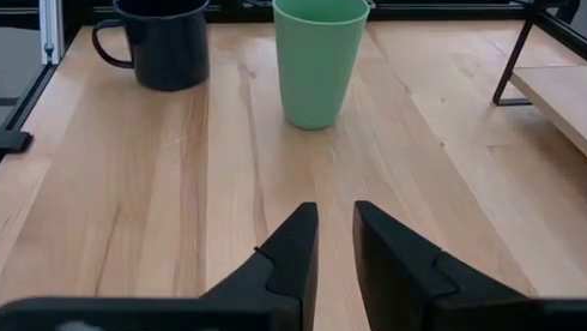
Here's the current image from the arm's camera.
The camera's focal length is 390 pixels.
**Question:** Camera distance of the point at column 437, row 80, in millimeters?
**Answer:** 487mm from the camera.

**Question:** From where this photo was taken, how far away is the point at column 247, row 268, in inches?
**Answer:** It's 2.7in away.

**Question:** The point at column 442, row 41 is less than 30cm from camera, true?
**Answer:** No

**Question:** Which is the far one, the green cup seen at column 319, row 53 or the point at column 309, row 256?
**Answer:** The green cup seen at column 319, row 53 lies farther out.

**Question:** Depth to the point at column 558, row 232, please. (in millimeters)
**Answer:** 319mm, roughly.

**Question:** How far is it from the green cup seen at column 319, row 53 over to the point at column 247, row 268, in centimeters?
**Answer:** About 28.5cm.

